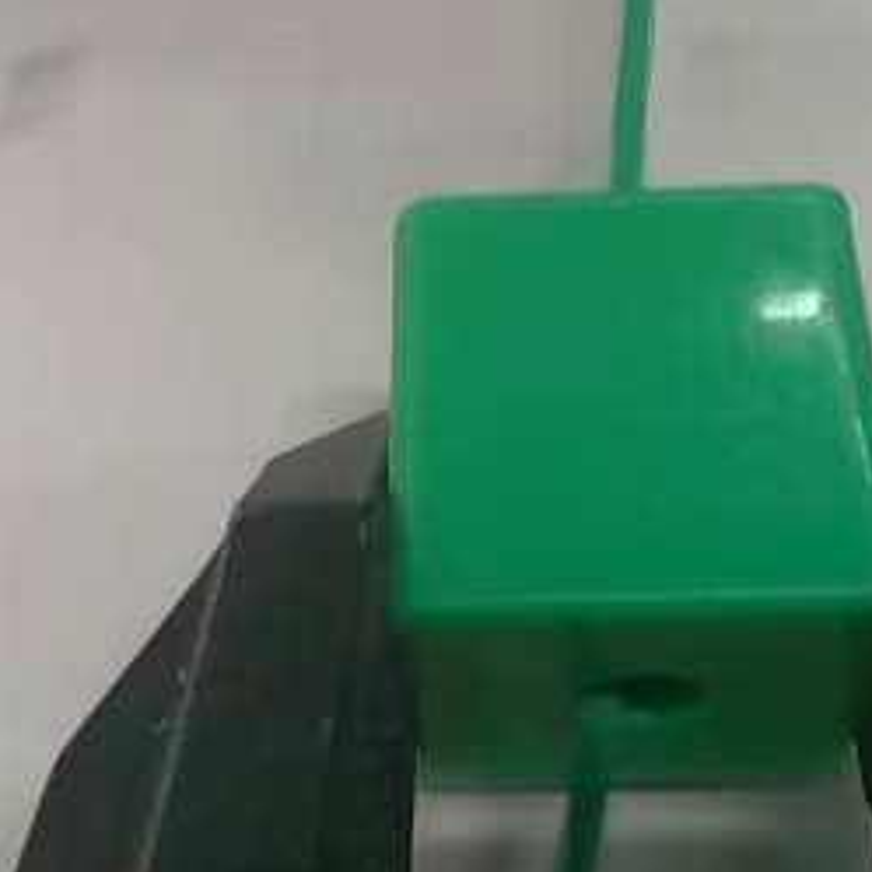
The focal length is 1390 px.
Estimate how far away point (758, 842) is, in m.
0.087
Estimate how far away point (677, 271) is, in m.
0.085
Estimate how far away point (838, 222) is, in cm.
8.7
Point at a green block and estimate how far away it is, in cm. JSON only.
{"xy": [642, 450], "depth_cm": 7.7}
